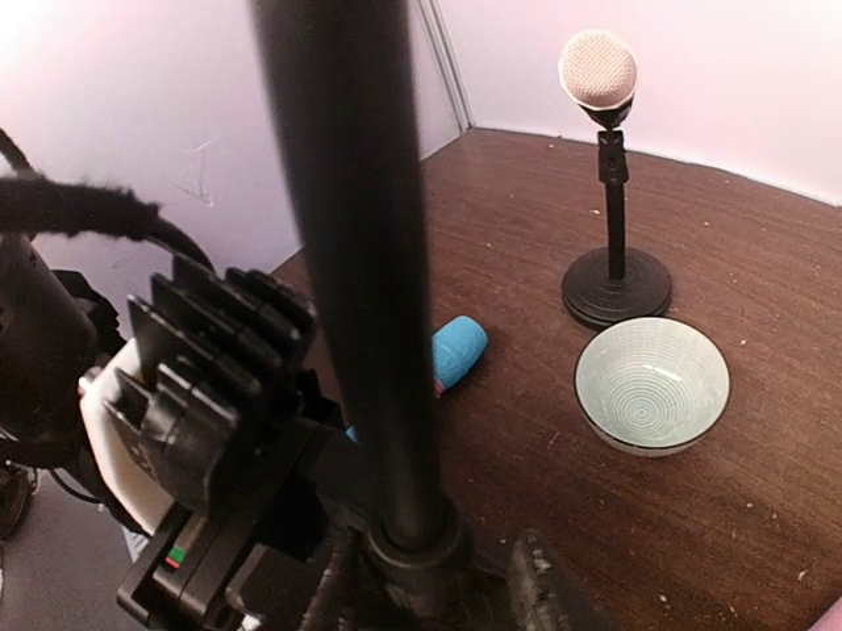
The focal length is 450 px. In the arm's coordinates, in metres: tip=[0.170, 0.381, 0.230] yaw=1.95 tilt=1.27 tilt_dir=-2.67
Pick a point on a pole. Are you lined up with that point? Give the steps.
Pole: at (355, 263)
Going straight down, the gripper lands at: (434, 550)
Error right in the picture: about 0.016 m, after correcting for the viewing angle (in raw pixels, the point is left of the landing spot)
Error up in the picture: about 0.000 m
Picture right, in the arm's axes = (cos(yaw), sin(yaw)) = (cos(1.95), sin(1.95)) = (-0.370, 0.929)
Picture up, in the arm's axes = (-sin(yaw), cos(yaw)) = (-0.929, -0.370)
Move = error right * picture right + error up * picture up = 0.016 * (-0.370, 0.929) + 0.000 * (-0.929, -0.370) = (-0.006, 0.015) m
Goal = tip + move = (0.170, 0.381) + (-0.006, 0.015) = (0.164, 0.396) m
Distance to move = sqrt((-0.006)^2 + 0.015^2) = 0.016 m
Lined up (within 0.02 m)? 0.016 < 0.02, so yes
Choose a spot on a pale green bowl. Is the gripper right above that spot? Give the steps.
Pale green bowl: at (651, 384)
Going straight down, the gripper lands at: (434, 550)
Error right in the picture: about 0.118 m
Error up in the picture: about 0.160 m
Picture right, in the arm's axes = (cos(yaw), sin(yaw)) = (cos(1.95), sin(1.95)) = (-0.370, 0.929)
Picture up, in the arm's axes = (-sin(yaw), cos(yaw)) = (-0.929, -0.370)
Move = error right * picture right + error up * picture up = 0.118 * (-0.370, 0.929) + 0.160 * (-0.929, -0.370) = (-0.192, 0.050) m
Goal = tip + move = (0.170, 0.381) + (-0.192, 0.050) = (-0.022, 0.431) m
Distance to move = sqrt((-0.192)^2 + 0.050^2) = 0.198 m
Lined up (within 0.02 m)? 0.198 >= 0.02, so no
